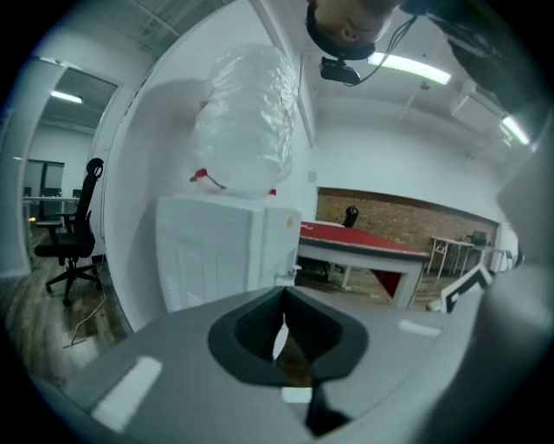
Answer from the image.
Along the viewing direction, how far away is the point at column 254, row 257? Approximately 15.7 cm.
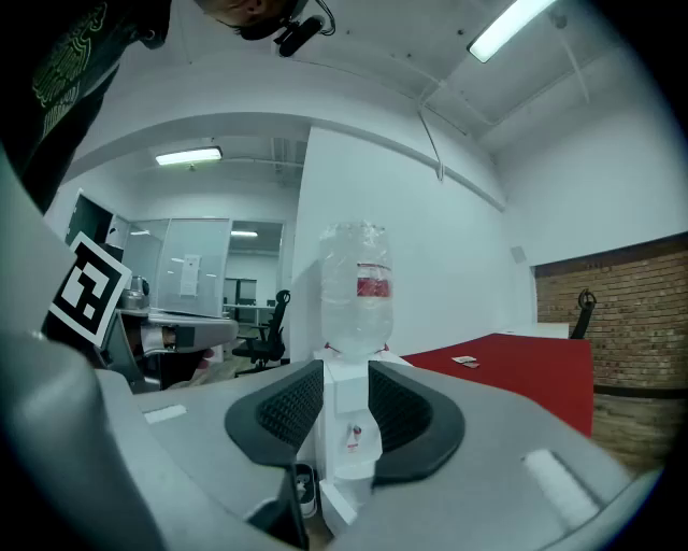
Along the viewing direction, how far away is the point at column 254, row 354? Approximately 155.6 cm.
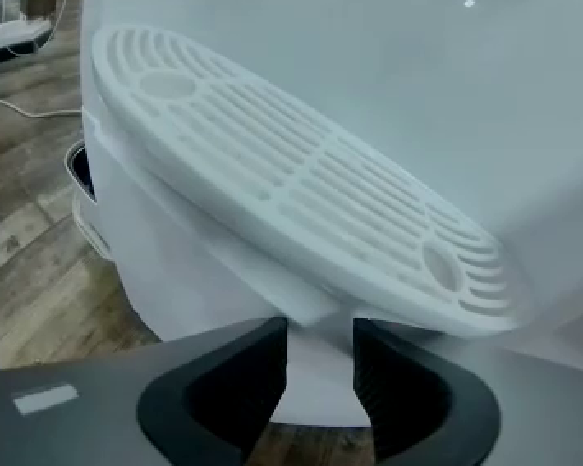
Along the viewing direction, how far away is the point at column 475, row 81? Approximately 6.2 cm.
